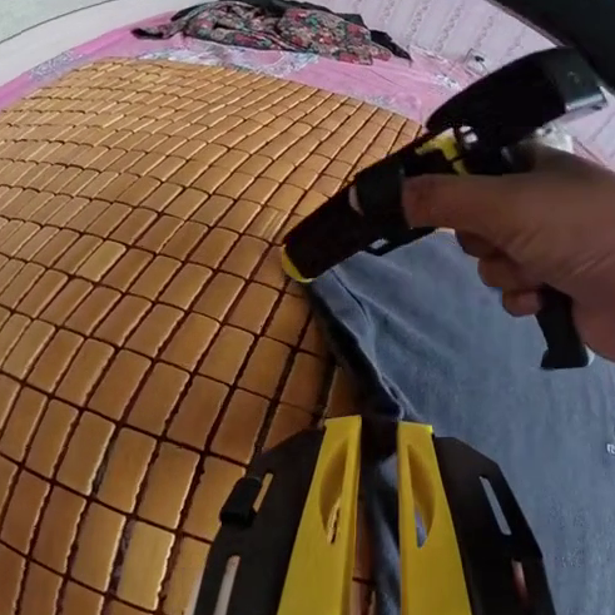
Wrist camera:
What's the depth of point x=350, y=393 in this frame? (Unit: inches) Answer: ~8.8 inches
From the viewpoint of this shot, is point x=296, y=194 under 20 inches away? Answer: yes
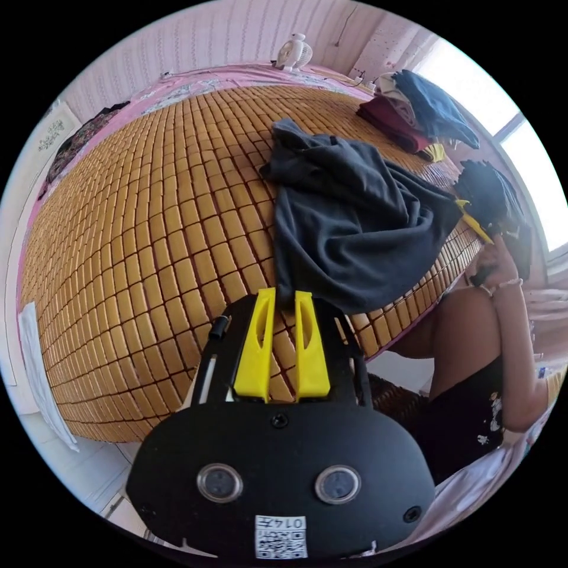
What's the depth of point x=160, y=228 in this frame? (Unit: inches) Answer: ~7.6 inches
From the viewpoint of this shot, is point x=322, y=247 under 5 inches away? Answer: no
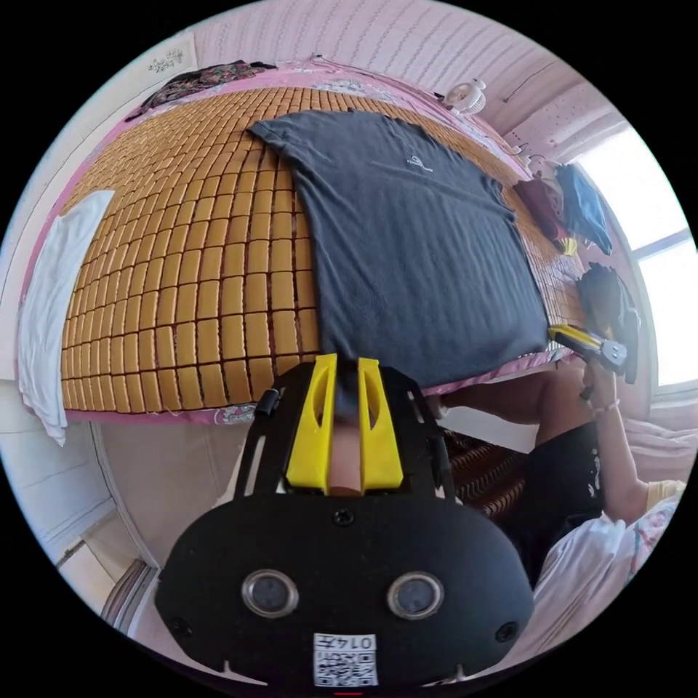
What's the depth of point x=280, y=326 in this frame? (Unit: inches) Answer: ~7.8 inches
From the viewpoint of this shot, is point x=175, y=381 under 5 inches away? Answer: no
